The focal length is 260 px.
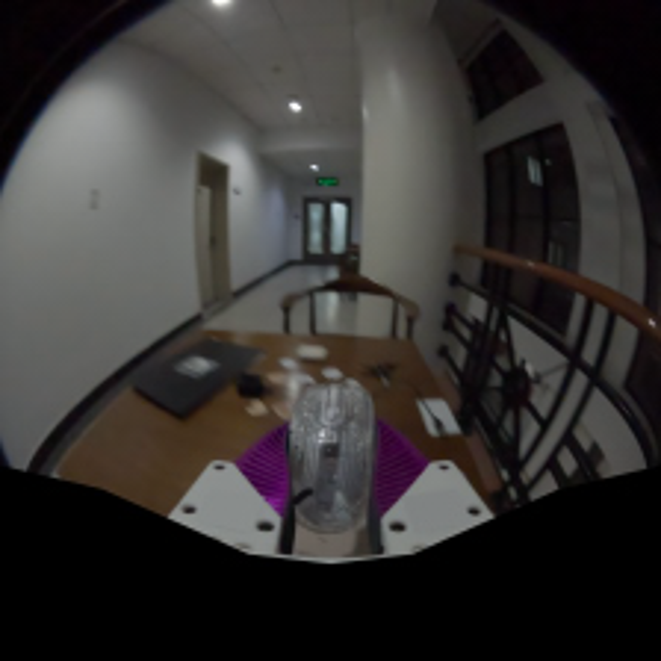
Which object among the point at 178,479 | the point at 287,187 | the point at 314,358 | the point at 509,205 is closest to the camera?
the point at 178,479

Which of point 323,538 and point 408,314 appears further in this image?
point 408,314

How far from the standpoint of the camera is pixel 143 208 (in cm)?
161.7

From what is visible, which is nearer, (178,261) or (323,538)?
(323,538)

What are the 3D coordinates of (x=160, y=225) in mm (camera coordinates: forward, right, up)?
(1949, -1654, 1010)

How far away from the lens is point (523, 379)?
0.732 meters

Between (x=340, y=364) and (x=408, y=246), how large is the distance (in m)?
1.128

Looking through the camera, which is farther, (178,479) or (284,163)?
(284,163)

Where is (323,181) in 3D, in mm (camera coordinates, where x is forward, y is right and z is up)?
(6128, -212, 3974)

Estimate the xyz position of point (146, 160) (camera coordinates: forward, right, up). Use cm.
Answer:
(140.1, -162.8, 148.5)

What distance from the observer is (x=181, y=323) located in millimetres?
2621

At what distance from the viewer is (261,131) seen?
3.540m

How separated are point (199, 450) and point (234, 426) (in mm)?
82

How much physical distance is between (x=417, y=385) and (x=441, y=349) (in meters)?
1.212

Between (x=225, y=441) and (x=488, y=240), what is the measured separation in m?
6.537

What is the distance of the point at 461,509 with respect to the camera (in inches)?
2.50

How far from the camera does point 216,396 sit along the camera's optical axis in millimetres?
483

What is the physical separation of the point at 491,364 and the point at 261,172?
4877 millimetres

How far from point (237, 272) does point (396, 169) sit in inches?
130.66

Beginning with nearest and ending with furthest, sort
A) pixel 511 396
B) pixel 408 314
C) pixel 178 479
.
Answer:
pixel 178 479, pixel 511 396, pixel 408 314

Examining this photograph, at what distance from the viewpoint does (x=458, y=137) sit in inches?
45.45

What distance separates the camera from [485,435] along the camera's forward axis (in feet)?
3.630

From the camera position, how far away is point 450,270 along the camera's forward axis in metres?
1.449
